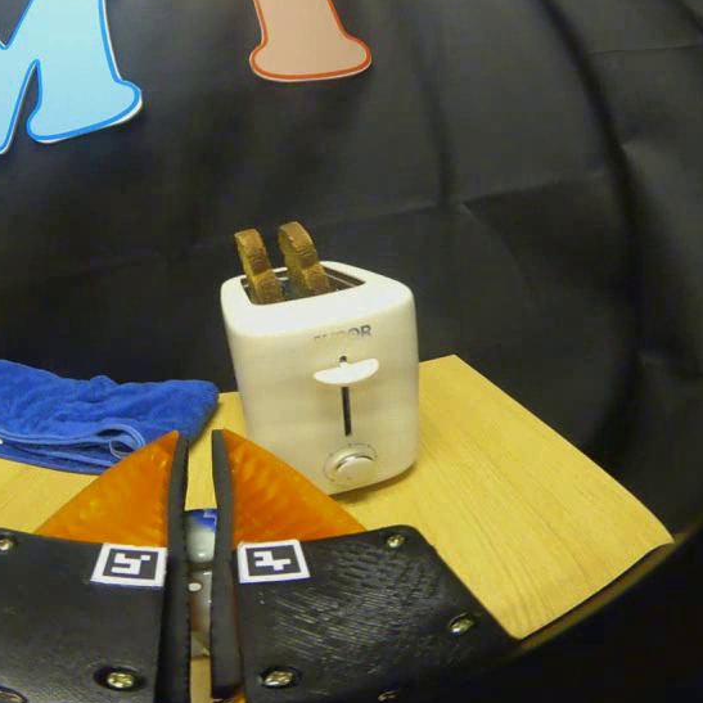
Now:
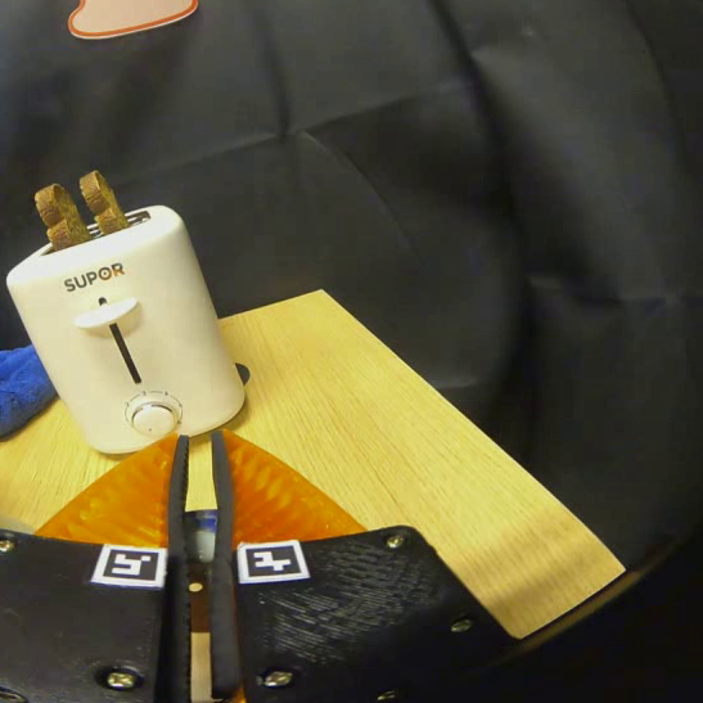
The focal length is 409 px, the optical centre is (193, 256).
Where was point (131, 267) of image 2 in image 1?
[375, 331]
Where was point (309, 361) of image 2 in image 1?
[457, 419]
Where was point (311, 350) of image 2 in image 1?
[457, 409]
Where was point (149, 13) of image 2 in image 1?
[328, 62]
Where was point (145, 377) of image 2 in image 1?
[356, 430]
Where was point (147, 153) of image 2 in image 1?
[314, 204]
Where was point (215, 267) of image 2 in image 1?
hidden
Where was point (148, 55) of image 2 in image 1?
[320, 104]
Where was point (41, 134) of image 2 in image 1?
[216, 169]
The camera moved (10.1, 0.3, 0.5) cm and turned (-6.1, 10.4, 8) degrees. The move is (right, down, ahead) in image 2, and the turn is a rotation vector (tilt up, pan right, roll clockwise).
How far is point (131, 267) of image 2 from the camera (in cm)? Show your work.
In image 1: (375, 331)
Lens distortion: too large to triangulate
Depth ≈ 22.8 cm
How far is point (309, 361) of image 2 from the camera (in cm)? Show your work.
In image 1: (457, 419)
Lens distortion: too large to triangulate
Depth ≈ 32.4 cm
